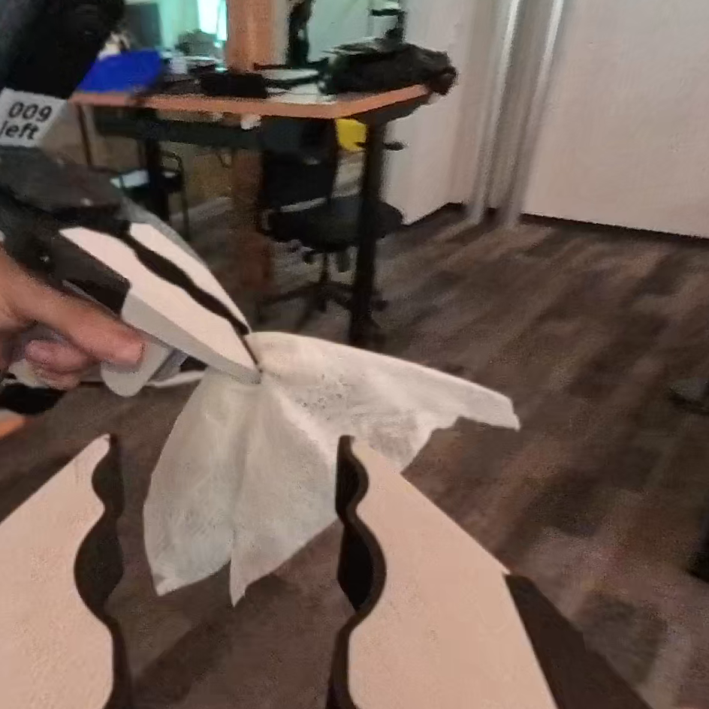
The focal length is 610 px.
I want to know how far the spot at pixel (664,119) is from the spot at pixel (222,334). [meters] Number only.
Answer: 4.53
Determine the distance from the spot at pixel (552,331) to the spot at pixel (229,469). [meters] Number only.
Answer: 3.12
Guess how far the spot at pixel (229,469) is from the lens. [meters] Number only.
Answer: 0.26
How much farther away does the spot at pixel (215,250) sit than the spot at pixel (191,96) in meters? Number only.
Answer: 2.12
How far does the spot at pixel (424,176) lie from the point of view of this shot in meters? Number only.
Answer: 4.56
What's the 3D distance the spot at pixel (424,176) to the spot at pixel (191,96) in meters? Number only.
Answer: 2.67
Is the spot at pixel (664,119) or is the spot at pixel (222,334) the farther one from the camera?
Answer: spot at pixel (664,119)
